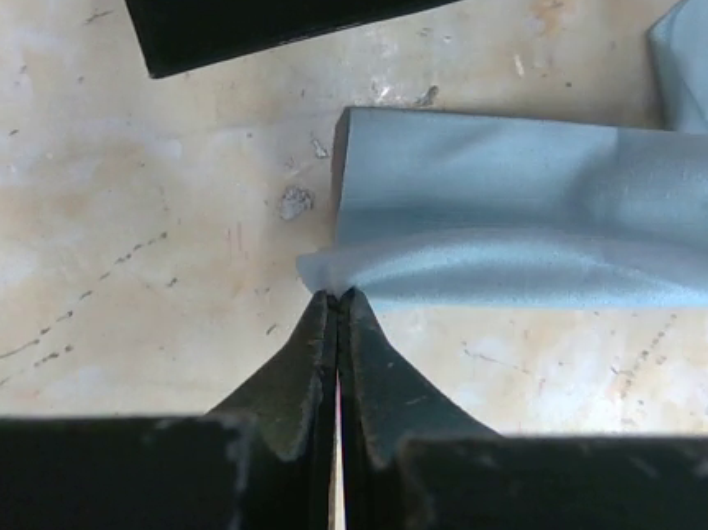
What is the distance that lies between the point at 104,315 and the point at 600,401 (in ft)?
0.512

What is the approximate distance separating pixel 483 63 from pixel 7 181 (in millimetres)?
118

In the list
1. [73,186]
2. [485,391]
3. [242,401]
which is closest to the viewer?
[242,401]

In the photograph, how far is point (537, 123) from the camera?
16.1 cm

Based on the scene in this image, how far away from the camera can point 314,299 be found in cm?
14.2

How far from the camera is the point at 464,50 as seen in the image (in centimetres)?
16.1

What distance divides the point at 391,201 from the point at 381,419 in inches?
3.47

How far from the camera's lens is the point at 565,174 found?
16.1 centimetres

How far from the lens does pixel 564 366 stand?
8.05 inches

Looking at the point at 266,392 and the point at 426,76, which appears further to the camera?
the point at 426,76

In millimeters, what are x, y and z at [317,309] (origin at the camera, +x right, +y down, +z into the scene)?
(-8, 9, 133)

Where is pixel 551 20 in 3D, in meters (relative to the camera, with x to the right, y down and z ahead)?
(0.052, -0.064, 0.166)

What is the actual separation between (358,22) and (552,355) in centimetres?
12.8

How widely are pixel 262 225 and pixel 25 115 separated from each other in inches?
2.31

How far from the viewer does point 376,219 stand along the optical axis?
0.161 m

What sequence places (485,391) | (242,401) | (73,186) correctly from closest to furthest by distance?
1. (242,401)
2. (73,186)
3. (485,391)

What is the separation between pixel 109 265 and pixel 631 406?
0.565 feet

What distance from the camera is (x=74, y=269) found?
149 mm

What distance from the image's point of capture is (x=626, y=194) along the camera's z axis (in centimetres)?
15.3

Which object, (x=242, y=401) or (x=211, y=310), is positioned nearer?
(x=242, y=401)

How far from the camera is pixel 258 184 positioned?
15.6 cm

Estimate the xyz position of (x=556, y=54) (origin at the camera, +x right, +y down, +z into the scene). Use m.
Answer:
(0.054, -0.056, 0.169)

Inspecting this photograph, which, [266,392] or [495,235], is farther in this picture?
[495,235]
